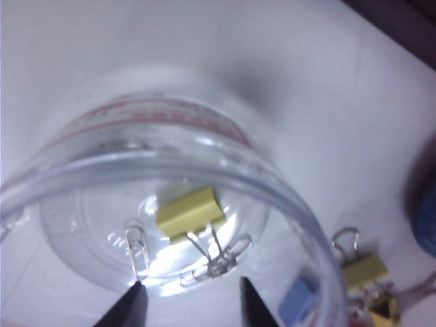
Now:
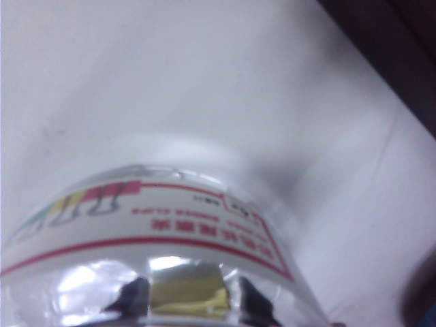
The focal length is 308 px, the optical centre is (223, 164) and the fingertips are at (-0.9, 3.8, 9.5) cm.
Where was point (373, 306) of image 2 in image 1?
[379, 206]
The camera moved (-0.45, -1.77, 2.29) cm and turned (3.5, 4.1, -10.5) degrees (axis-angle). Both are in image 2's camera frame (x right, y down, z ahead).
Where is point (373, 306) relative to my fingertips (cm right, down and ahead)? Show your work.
Same point in image 1: (379, 206)
Lens distortion: small
Corrected for the turn = (379, 206) rotated by (-3.5, -4.1, 10.5) degrees = (342, 249)
Parallax in y = 249 - 306 = -57 px
Pixels from centre = 249 - 164 = 85 px
Depth = (focal length * move down - pixels from centre * move ahead) / parallax = (308 * (-1.77) - 85 * 2.29) / (-57) = (-545.16 - 194.65) / (-57) = -739.81 / (-57) = 13.0 cm
Right of the camera = (x - centre x) * depth / focal length = (373 - 223) * 13.0 / 308 = 6.3 cm
Down from the camera = (y - centre y) * depth / focal length = (306 - 164) * 13.0 / 308 = 6.0 cm
Offset = (right, down, depth) - fingertips = (6.3, 6.0, 13.0) - (-0.9, 3.8, 9.5) = (7.2, 2.2, 3.5) cm
Between the fingers? no
